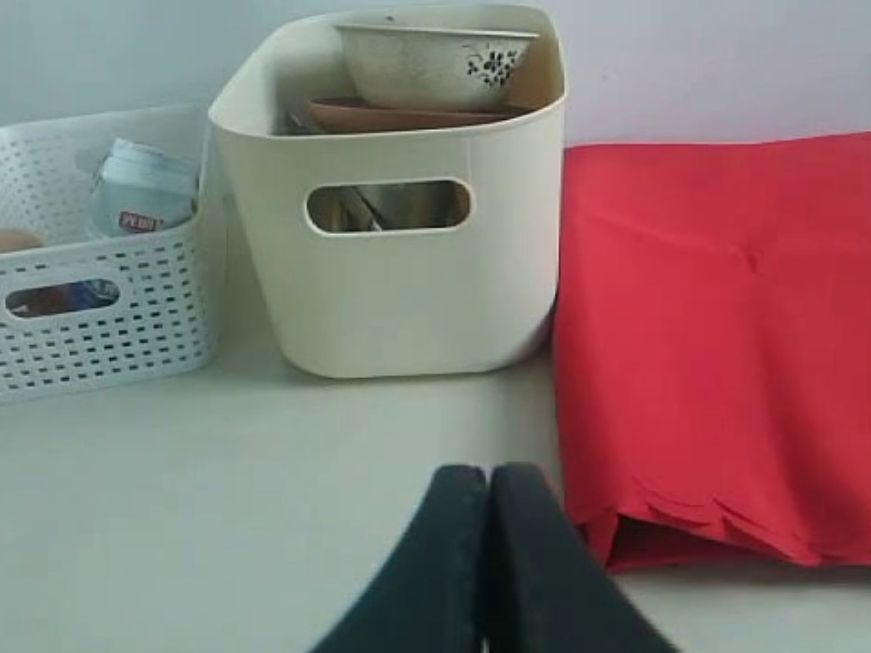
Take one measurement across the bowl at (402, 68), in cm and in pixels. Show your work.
Physical size ≈ 9.9 cm
Opposite edges: (347, 64), (511, 73)
Apparent size = √((511 - 347)² + (73 - 64)²) = 164 px
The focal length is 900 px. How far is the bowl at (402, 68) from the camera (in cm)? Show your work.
Distance = focal length × physical size / apparent size = 900 × 9.9 / 164 = 54.3 cm
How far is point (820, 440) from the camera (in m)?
0.394
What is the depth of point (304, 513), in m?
0.403
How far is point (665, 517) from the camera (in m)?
0.338
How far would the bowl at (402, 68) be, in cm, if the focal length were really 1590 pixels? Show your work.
Distance = focal length × physical size / apparent size = 1590 × 9.9 / 164 = 96.0 cm
